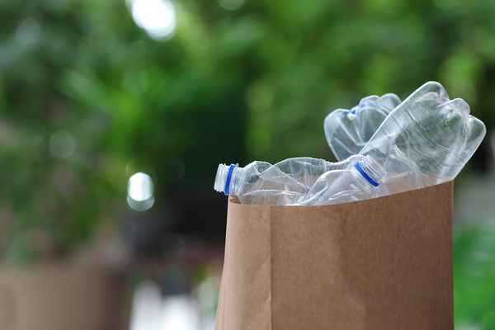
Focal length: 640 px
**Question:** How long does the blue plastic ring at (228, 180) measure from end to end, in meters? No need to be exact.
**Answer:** about 0.03 meters

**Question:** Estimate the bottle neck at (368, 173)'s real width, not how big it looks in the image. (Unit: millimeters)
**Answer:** about 29 millimeters

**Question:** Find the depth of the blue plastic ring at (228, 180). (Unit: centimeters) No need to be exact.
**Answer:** about 62 centimeters

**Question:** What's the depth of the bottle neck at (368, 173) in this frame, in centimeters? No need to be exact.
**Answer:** about 59 centimeters

